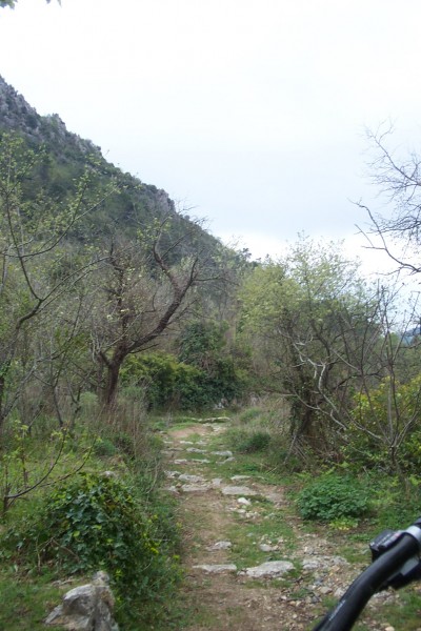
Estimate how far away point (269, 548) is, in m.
5.84
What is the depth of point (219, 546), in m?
6.04
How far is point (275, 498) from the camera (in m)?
7.99
